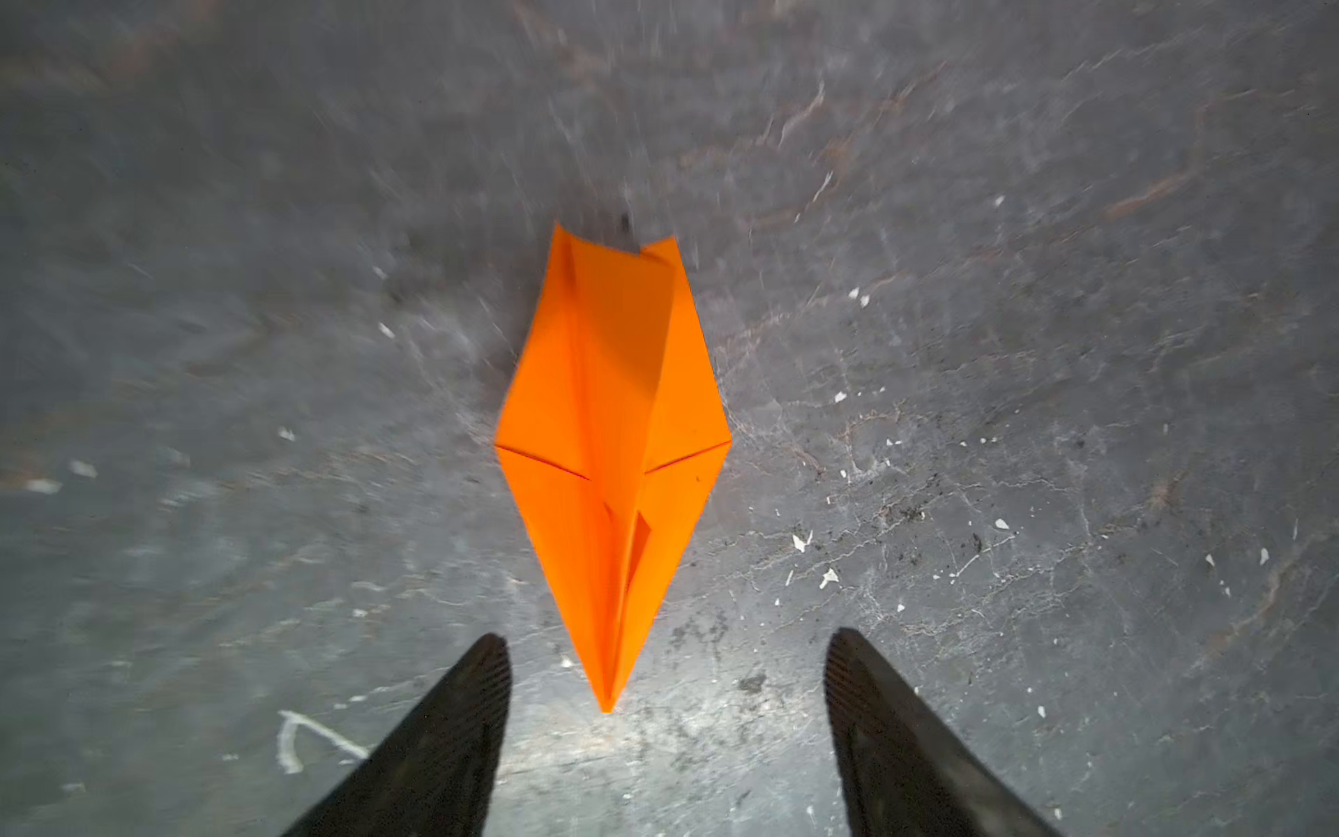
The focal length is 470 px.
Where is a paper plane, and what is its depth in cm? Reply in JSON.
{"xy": [583, 446], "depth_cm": 20.2}
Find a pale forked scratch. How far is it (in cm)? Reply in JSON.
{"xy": [295, 719], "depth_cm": 19.9}
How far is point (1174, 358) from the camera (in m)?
0.30
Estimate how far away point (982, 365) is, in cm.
27.0
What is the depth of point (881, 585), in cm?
25.4
